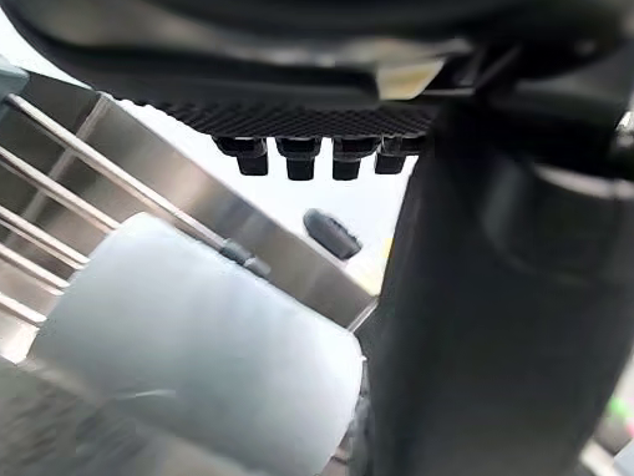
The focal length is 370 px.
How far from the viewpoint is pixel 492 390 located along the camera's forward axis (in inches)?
2.32

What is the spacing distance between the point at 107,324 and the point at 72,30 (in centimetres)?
11.3

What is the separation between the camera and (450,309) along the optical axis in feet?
0.186

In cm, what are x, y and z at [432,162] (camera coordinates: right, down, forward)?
(1.8, -1.2, 5.8)

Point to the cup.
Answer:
(197, 344)

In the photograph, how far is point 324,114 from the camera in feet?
0.211

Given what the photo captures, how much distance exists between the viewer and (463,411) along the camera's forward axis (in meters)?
0.062

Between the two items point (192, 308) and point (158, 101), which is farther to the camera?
point (192, 308)

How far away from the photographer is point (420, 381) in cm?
6.4

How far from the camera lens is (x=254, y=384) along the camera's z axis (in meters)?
0.148

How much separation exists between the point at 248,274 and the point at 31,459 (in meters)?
0.099

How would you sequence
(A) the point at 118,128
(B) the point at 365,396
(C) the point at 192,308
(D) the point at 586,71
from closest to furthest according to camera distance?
(D) the point at 586,71
(B) the point at 365,396
(C) the point at 192,308
(A) the point at 118,128

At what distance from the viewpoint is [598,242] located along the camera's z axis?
0.048m

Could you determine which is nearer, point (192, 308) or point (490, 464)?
point (490, 464)

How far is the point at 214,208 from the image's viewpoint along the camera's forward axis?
0.400 meters

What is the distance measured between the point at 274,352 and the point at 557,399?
0.383 feet

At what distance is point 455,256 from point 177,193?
0.376 metres

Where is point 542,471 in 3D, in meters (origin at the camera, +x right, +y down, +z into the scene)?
(0.039, 0.040, 0.064)
